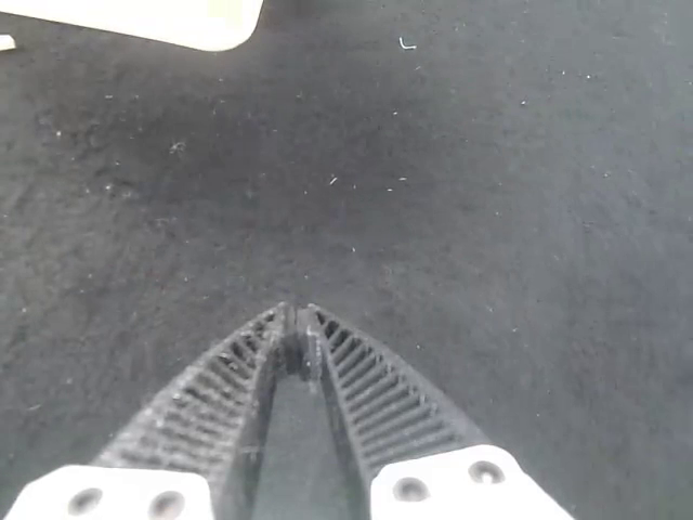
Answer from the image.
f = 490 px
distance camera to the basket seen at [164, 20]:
201 millimetres
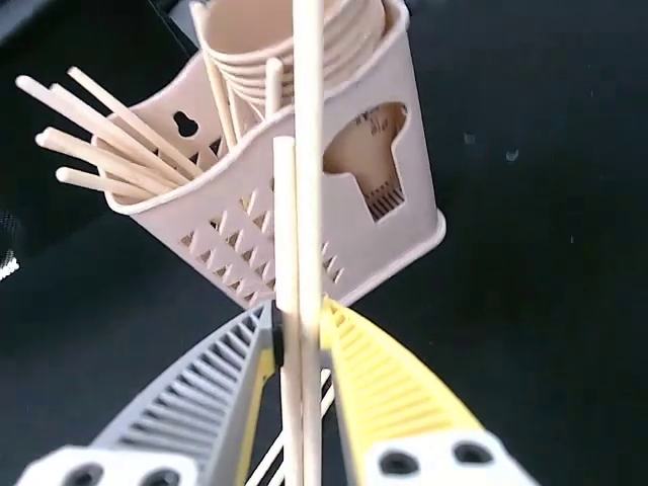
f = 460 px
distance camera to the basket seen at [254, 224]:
244 millimetres
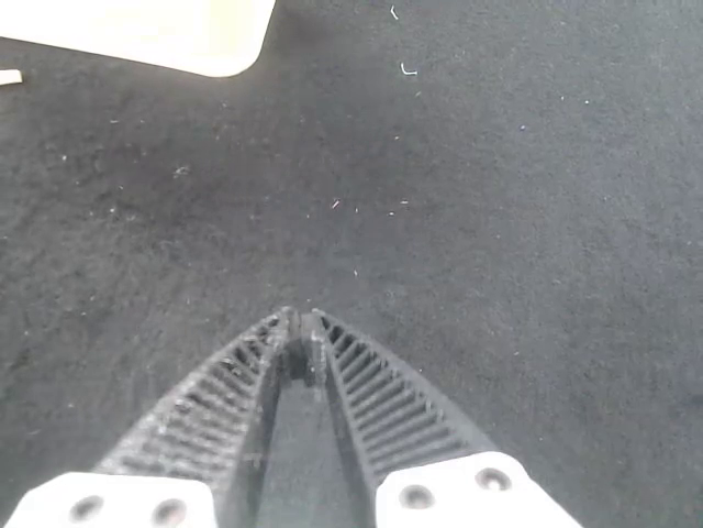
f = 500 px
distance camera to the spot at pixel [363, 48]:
219 millimetres
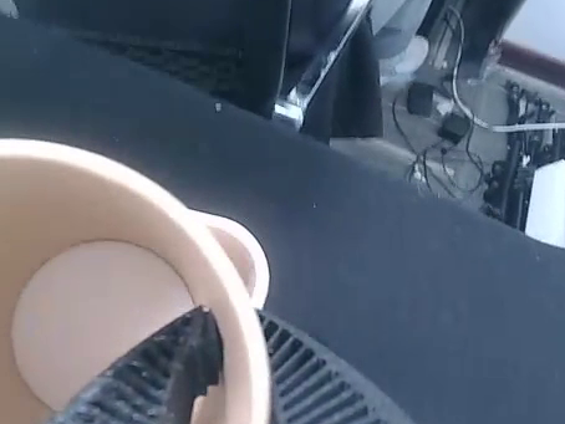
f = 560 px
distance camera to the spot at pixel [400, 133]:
1701 millimetres
